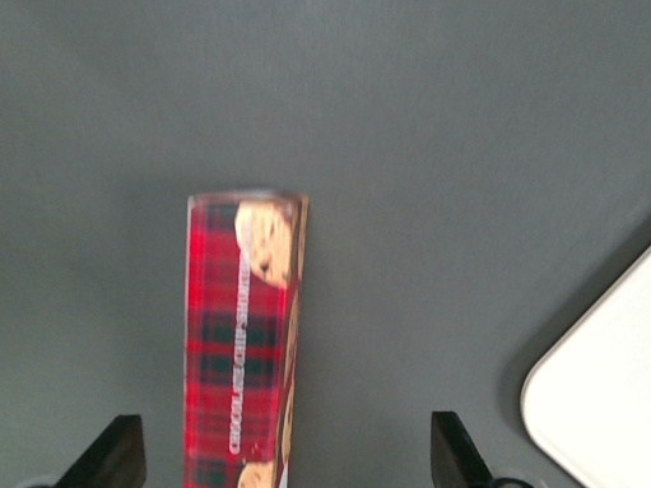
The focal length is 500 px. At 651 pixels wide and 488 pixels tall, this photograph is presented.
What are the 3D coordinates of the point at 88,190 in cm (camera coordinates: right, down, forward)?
(-13.5, -3.0, 28.0)

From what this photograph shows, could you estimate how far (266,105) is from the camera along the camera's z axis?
0.901 ft

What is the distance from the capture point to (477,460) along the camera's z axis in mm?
114

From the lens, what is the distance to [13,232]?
284 millimetres

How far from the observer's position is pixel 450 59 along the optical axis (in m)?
0.274

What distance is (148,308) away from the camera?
292 mm

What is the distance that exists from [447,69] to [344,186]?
85 millimetres

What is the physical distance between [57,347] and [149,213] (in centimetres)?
10.2

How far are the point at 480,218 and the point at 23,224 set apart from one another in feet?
0.870

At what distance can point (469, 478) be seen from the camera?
0.112 meters

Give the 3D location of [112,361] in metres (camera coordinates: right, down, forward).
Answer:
(-0.130, 0.071, 0.297)

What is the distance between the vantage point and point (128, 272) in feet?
0.944

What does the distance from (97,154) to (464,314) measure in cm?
23.1

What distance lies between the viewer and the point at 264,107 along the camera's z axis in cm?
27.5
